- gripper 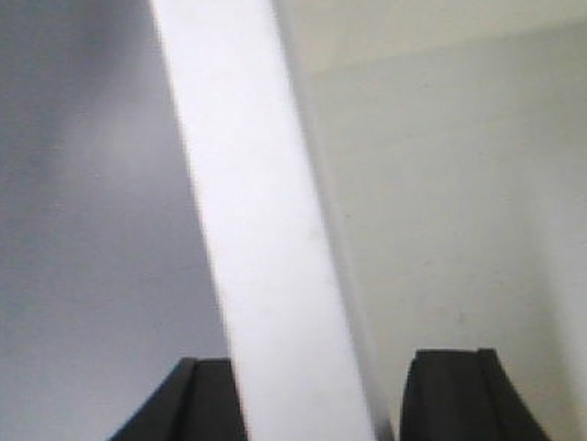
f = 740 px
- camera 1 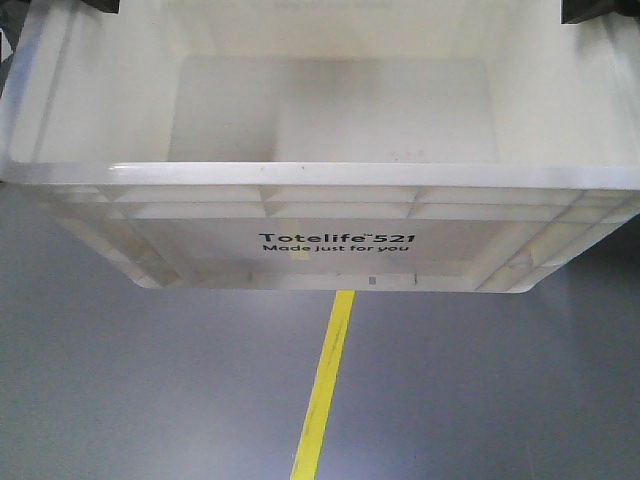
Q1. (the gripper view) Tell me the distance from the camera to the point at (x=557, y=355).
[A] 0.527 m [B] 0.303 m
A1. [B]

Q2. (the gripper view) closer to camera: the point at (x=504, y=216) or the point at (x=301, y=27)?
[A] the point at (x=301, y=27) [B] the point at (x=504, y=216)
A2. [A]

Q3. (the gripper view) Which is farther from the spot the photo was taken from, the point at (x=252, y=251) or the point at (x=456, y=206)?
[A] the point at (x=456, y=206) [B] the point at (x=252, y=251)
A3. [A]

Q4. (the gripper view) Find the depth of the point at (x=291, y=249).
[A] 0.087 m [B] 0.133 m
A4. [A]

